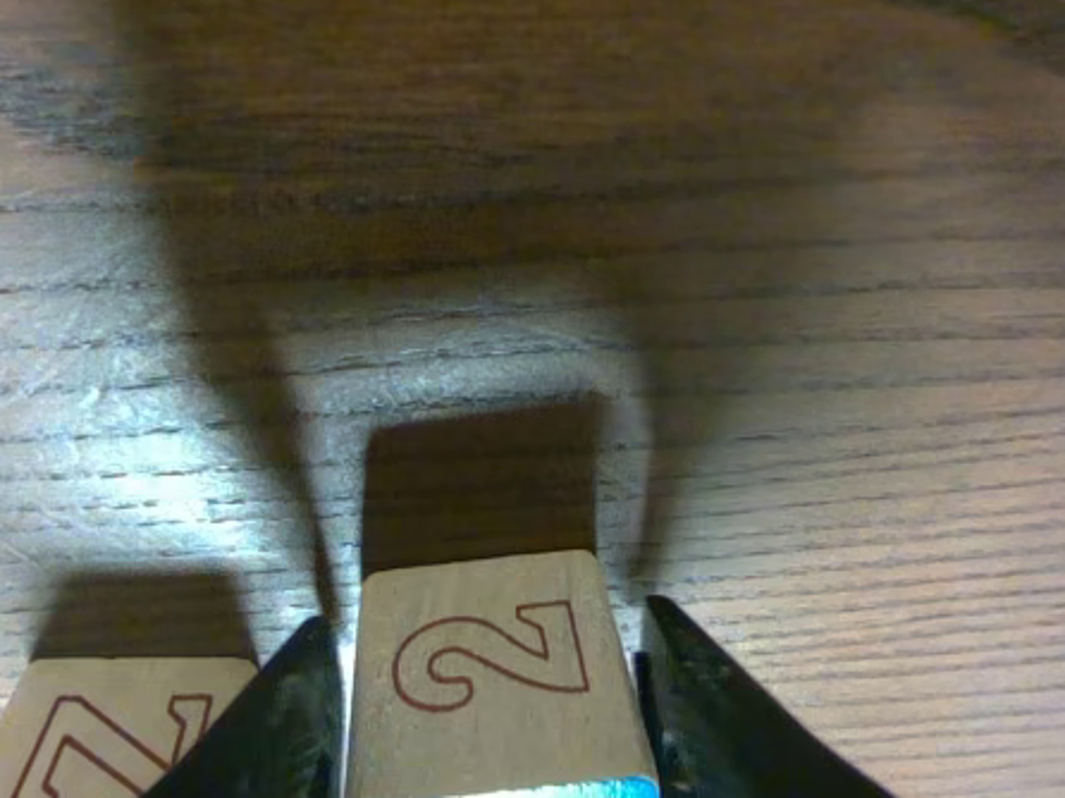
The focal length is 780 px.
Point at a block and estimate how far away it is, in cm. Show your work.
Position in the image: (495, 725)
Opposite edges: (354, 688), (631, 688)
Span in pixels = 631 − 354 = 277 px
True span ≈ 2.9 cm
Distance from the camera = focal length × true span ÷ span in pixels = 780 × 2.9 ÷ 277 = 8.2 cm
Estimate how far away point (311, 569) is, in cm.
9.4
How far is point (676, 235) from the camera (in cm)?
7.6
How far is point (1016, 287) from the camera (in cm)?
8.1
